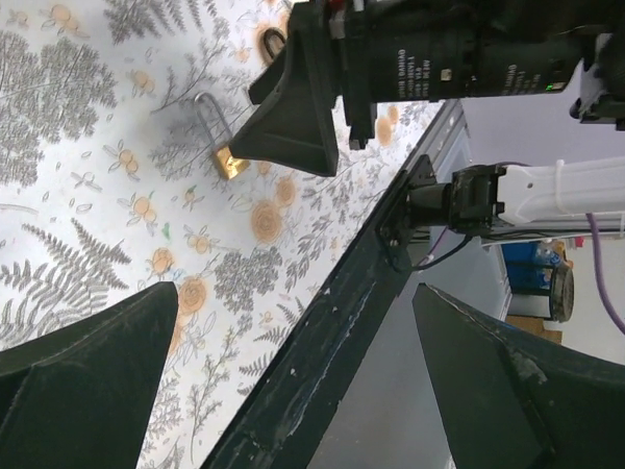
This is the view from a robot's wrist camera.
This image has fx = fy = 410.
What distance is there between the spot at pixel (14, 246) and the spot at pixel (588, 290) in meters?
3.116 m.

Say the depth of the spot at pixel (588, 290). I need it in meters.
2.644 m.

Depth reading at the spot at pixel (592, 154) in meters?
0.728 m.

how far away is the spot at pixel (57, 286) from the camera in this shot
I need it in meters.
0.253 m.

